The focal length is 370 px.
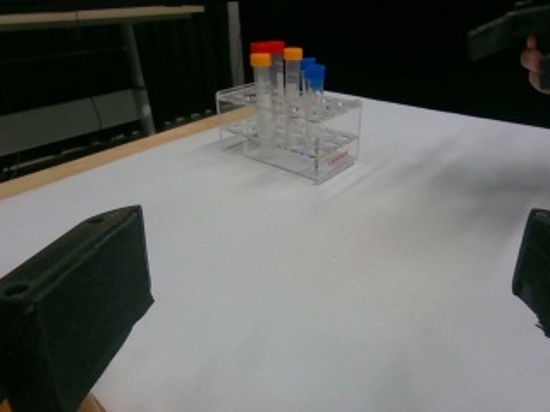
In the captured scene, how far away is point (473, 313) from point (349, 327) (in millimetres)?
81

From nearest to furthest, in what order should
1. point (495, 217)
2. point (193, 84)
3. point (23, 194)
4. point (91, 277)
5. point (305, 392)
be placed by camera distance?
point (91, 277)
point (305, 392)
point (495, 217)
point (23, 194)
point (193, 84)

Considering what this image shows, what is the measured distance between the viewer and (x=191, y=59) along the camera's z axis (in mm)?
2452

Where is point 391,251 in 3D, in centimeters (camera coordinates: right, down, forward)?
(9.2, 3.6, 29.0)

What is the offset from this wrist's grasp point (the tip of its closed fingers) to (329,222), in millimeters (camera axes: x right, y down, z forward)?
(33, 7, 219)

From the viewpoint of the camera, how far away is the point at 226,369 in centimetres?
20.7

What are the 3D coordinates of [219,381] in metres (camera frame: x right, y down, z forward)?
(-0.030, 0.095, 0.201)

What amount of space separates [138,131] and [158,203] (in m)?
2.110

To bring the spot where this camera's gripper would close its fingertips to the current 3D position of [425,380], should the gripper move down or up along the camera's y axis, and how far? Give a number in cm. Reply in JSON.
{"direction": "down", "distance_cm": 8.6}

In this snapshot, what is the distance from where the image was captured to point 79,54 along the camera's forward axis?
1.884 meters

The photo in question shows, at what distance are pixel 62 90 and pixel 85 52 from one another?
0.715 feet

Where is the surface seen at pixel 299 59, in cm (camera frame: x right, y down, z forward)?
(2.9, -16.7, 42.2)

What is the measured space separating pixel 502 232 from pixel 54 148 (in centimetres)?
224.0

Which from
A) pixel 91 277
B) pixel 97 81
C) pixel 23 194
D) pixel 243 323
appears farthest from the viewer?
pixel 97 81

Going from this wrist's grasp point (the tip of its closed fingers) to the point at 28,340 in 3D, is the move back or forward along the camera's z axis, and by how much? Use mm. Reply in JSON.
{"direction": "back", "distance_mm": 55}

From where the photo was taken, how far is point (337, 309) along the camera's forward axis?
242 millimetres

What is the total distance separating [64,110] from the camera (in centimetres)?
163.0

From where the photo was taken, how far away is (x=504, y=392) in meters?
0.185

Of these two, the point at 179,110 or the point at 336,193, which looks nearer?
the point at 336,193

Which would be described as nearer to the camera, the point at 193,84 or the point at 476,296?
the point at 476,296

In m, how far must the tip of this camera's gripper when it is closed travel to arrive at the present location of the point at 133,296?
0.057

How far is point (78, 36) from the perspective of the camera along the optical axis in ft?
6.072

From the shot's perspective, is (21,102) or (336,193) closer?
(336,193)

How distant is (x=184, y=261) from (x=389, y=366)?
166 mm

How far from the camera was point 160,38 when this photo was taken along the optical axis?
7.398ft

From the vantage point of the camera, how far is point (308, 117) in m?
0.374

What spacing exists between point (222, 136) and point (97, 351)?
47.3cm
